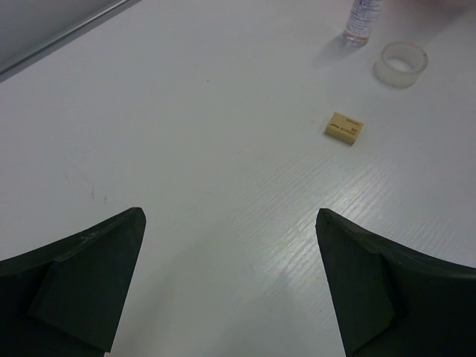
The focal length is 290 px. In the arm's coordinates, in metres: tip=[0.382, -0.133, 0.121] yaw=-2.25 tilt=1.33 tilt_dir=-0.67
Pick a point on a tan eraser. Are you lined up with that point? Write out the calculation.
Tan eraser: pixel (343, 128)
Spot straight below the gripper: (243, 259)
Gap right in the picture ≈ 0.105 m
Gap up in the picture ≈ 0.127 m
Picture right, in the arm's axes = (cos(yaw), sin(yaw)) = (cos(-2.25), sin(-2.25)) = (-0.628, -0.778)
Picture up, in the arm's axes = (-sin(yaw), cos(yaw)) = (0.778, -0.628)
Move = gap right × picture right + gap up × picture up = 0.105 × (-0.628, -0.778) + 0.127 × (0.778, -0.628) = (0.033, -0.161) m
Goal = tip + move = (0.382, -0.133) + (0.033, -0.161) = (0.415, -0.294) m
Length of the move = √(0.033² + (-0.161)²) = 0.164 m
Lined up (within 0.02 m)? 0.164 ≥ 0.02, so no
